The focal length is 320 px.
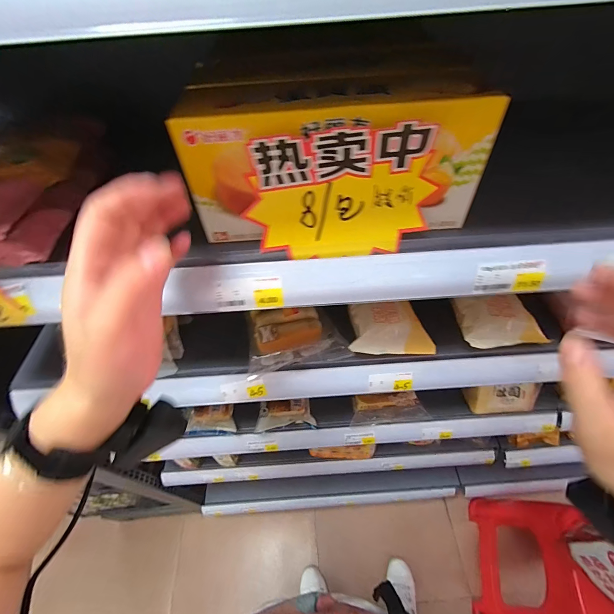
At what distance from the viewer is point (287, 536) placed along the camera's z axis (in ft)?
3.939

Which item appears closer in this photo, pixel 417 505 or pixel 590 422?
pixel 590 422

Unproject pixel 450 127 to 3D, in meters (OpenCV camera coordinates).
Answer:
(0.102, -0.126, 0.227)

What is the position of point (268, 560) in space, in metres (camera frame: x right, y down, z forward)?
(-0.139, 0.926, 1.179)

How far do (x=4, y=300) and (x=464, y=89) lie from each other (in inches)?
16.08

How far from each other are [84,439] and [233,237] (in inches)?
7.42

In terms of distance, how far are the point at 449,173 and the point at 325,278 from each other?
5.08 inches

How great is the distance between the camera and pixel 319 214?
0.891 feet

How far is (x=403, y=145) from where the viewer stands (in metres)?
0.231

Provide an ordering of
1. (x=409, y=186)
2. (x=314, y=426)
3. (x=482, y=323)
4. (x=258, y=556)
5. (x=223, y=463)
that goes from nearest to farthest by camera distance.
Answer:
1. (x=409, y=186)
2. (x=482, y=323)
3. (x=314, y=426)
4. (x=223, y=463)
5. (x=258, y=556)

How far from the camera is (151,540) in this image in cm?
116.6

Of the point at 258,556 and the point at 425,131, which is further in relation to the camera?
the point at 258,556

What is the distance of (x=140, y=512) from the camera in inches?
43.07

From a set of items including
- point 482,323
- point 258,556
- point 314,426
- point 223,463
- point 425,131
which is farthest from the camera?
point 258,556

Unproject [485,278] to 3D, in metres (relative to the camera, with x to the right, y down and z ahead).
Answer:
(0.159, -0.025, 0.287)

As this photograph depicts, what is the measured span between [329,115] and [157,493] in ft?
3.892

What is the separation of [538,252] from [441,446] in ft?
2.369

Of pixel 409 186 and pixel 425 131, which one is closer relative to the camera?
pixel 425 131

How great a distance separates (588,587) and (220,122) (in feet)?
3.653

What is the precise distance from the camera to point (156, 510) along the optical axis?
1106 millimetres

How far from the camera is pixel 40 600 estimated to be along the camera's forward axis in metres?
1.005

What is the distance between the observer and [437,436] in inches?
25.09

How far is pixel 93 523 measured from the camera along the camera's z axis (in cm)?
112.8
